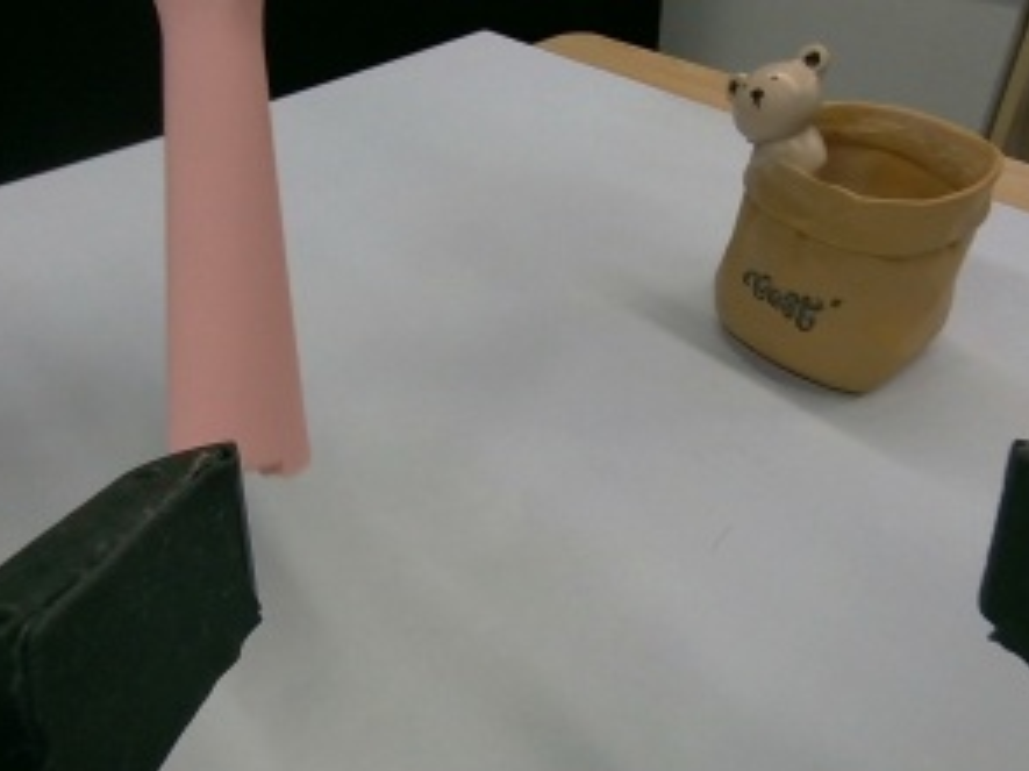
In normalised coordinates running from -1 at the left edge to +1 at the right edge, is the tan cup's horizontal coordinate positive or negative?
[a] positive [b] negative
a

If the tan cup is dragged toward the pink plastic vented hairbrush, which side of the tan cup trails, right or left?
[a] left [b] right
b

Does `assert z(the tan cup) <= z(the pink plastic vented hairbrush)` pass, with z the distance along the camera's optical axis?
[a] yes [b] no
b

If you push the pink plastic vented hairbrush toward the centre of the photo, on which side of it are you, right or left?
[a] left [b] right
a

